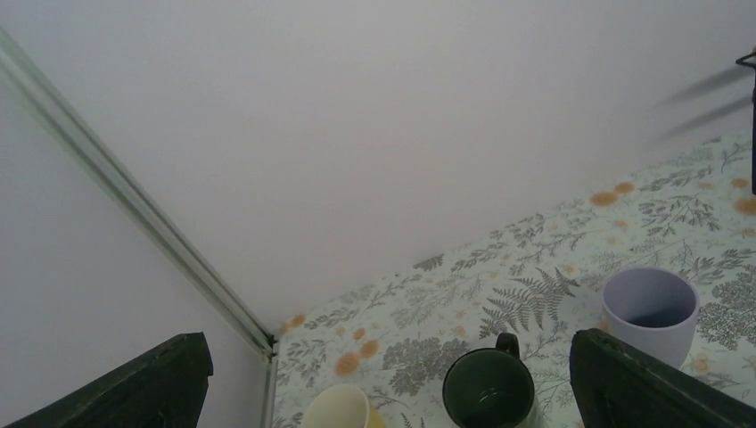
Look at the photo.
**how far left-right is the dark glossy cup seen at x=489, y=391 relative to the hand**
Something like 117 mm to the right.

**how far left-right is the lavender cup seen at x=649, y=299 relative to the hand**
Something like 276 mm to the right.

**how far left-right is the yellow cup seen at x=340, y=409 relative to the hand**
Something like 48 mm to the left.

**The yellow cup seen at x=340, y=409: still ahead of the fingertips after they advance 400 mm in the direction they face?**
No.

**Per the end effector's camera, does it need to go up or down to point at the yellow cup seen at x=340, y=409?**
Down.

**how far do the fingers have to go forward to get to the dark glossy cup seen at x=489, y=391**
That'd be 230 mm.

**Determine the axial distance between the fingertips and the lavender cup seen at x=649, y=299.**
Roughly 255 mm.

